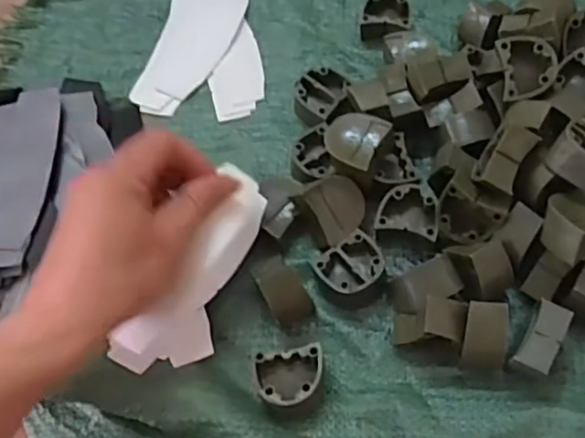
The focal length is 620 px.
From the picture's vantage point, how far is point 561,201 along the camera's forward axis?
0.38 metres

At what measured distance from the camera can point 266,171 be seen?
0.48 metres

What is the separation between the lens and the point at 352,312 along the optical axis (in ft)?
1.39

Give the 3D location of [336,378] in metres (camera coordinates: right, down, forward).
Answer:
(0.031, 0.105, 0.403)

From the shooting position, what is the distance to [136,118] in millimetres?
520

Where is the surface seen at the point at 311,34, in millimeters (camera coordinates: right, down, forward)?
(19, -160, 539)

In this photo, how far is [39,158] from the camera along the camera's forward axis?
463mm

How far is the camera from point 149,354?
0.40m

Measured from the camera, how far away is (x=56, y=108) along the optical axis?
0.49 metres

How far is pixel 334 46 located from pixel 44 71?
0.24 meters

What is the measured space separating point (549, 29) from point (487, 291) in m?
0.20

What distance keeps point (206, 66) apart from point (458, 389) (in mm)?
333

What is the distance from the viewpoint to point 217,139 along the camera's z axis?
501 millimetres

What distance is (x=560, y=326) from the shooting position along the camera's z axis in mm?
359

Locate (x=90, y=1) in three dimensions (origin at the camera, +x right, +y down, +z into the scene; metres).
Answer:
(-0.175, -0.193, 0.576)
